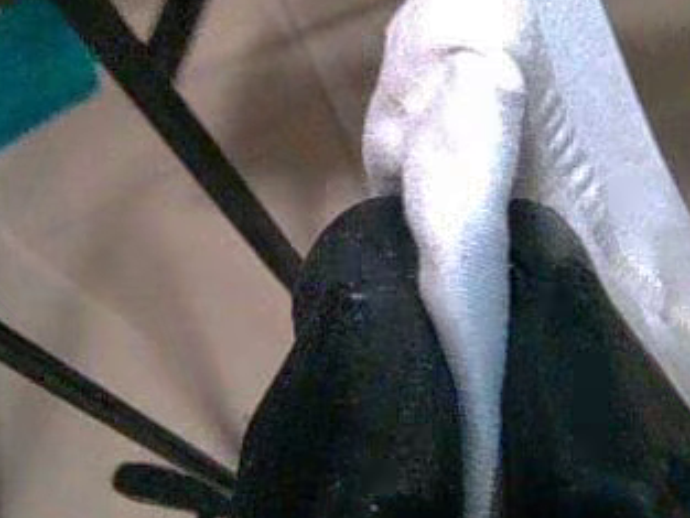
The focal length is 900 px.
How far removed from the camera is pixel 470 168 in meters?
0.07

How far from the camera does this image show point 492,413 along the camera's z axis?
67 mm

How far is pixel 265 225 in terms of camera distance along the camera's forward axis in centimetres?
76.3

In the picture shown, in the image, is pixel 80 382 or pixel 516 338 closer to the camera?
pixel 516 338

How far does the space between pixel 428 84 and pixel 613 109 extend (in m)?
0.04

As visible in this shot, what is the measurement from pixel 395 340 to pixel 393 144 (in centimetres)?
2.8

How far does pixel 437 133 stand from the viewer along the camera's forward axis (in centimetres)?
7.6

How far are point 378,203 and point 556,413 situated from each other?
28mm

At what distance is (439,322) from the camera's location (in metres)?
0.07

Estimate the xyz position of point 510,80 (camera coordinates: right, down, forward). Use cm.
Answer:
(1.5, -1.6, 7.8)

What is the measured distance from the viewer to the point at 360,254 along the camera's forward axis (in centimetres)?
7.3

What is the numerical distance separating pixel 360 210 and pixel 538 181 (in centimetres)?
2.5

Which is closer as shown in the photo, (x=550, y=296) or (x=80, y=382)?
(x=550, y=296)

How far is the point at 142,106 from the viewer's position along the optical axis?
2.061ft

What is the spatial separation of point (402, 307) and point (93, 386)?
0.62 metres

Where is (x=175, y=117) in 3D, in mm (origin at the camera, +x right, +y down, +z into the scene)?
(-123, -102, 645)

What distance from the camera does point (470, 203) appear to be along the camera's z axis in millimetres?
71

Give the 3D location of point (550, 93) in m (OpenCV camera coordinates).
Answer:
(0.022, -0.017, 0.093)

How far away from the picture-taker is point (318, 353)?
2.59 inches
